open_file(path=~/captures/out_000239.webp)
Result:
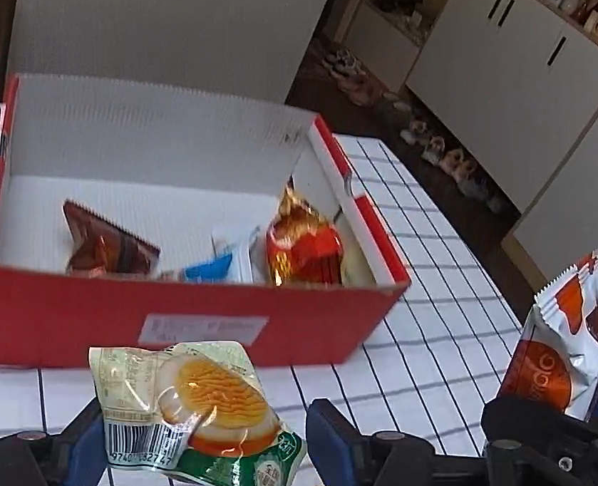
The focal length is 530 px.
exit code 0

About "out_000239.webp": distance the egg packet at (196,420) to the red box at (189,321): 19.5 cm.
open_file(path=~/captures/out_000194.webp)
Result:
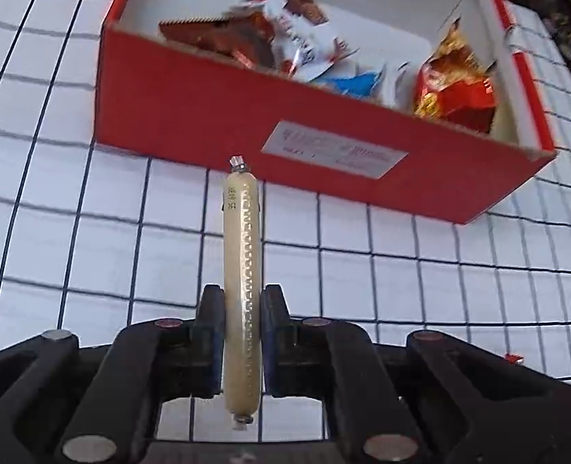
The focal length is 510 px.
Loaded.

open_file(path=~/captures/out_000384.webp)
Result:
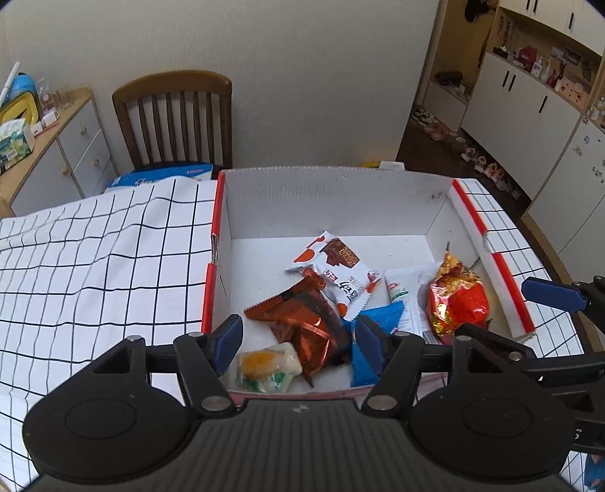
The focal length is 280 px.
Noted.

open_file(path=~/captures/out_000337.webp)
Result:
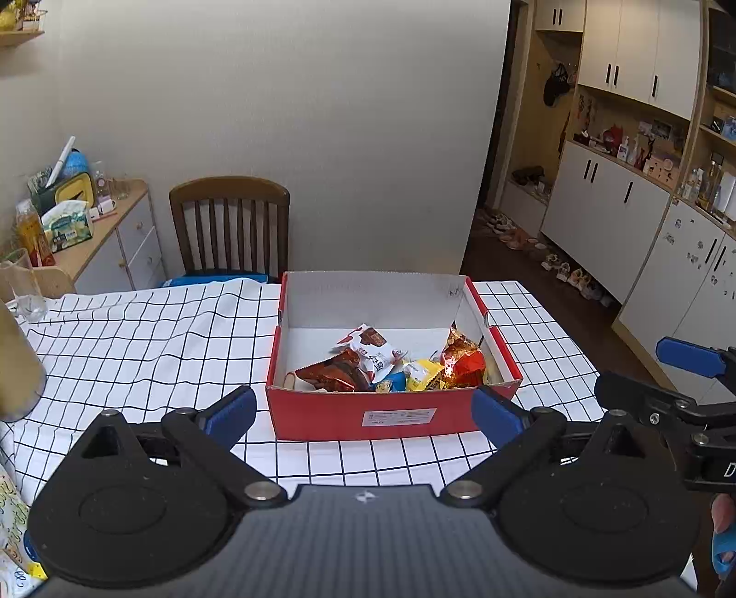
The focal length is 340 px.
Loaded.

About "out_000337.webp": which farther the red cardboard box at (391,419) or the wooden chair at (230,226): The wooden chair.
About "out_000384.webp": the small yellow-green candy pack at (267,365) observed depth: 22.1 cm.
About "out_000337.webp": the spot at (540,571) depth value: 3.5 cm.
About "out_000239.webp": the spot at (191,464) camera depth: 12.1 cm.
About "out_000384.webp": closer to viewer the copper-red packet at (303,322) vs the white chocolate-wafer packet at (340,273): The copper-red packet.
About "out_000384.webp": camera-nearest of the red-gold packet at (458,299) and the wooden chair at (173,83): The red-gold packet.
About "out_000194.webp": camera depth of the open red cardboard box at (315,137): 28.0 cm.
